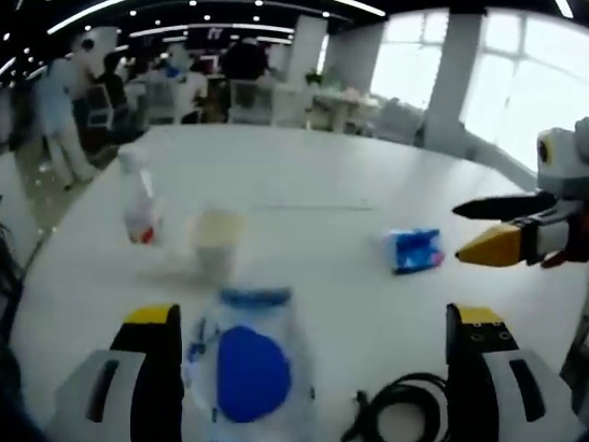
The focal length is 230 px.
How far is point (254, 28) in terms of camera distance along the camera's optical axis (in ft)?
13.268

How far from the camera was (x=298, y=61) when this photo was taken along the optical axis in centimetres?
434.8

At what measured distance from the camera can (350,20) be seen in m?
3.580

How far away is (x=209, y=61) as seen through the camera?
2238 mm

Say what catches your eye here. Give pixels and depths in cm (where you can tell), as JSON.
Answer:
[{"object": "bench", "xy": [313, 173], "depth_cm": 58.9}, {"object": "black cable", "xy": [405, 422]}, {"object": "blue disc", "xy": [250, 383], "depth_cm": 18.0}, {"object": "cup", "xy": [216, 241], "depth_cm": 24.2}]

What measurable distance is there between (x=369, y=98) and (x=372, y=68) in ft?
4.288

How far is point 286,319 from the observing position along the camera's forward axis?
252mm

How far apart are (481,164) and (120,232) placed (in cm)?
273.7

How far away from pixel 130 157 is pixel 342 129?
3201mm

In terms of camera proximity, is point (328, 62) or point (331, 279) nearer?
point (331, 279)

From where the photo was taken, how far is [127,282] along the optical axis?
9.79 inches

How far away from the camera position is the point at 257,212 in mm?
421

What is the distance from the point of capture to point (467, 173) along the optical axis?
942 millimetres

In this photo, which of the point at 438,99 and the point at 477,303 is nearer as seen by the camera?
the point at 477,303

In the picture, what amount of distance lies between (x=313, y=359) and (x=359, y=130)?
2582 mm

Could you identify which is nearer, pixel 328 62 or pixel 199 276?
pixel 199 276

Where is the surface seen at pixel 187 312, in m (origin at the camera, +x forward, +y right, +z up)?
(0.241, -0.131, -0.112)

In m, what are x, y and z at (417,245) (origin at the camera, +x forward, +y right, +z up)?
(0.369, 0.220, -0.047)
